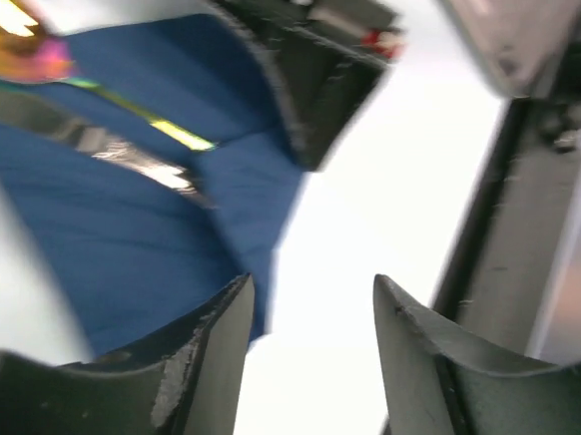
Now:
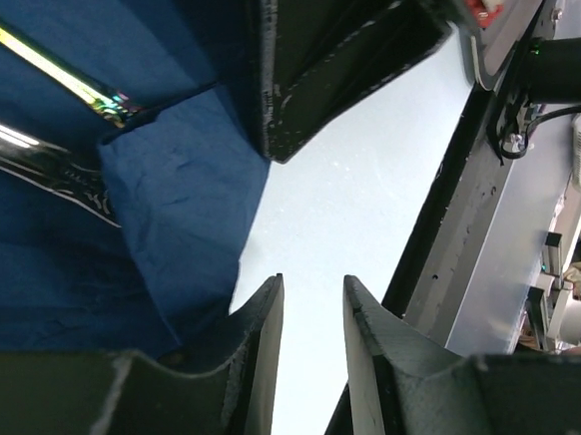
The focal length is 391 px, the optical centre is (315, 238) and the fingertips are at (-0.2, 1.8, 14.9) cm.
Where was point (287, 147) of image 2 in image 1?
[315, 160]
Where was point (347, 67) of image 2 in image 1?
[339, 105]
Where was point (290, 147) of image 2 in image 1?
[317, 160]
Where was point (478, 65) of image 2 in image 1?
[505, 78]
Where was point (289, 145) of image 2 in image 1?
[316, 159]
